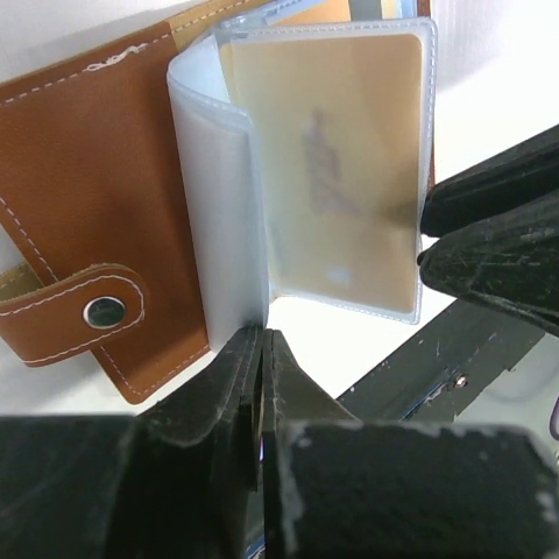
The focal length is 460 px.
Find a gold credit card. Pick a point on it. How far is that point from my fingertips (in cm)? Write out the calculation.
Where the fingertips would meet: at (260, 335), depth ≈ 15.0 cm
Gold credit card: at (332, 104), depth ≈ 12.0 cm
Ahead = object depth - fingertip depth = 12.0 - 15.0 = -3.0 cm
Right of the fingertips ≈ 2.0 cm
Down from the fingertips ≈ -6.5 cm
Straight-line distance = √(ahead² + right² + down²) = √((-3.0)² + 2.0² + (-6.5)²) = 7.4 cm
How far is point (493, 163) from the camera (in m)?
0.114
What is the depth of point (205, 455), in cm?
4.4
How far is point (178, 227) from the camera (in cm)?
14.2
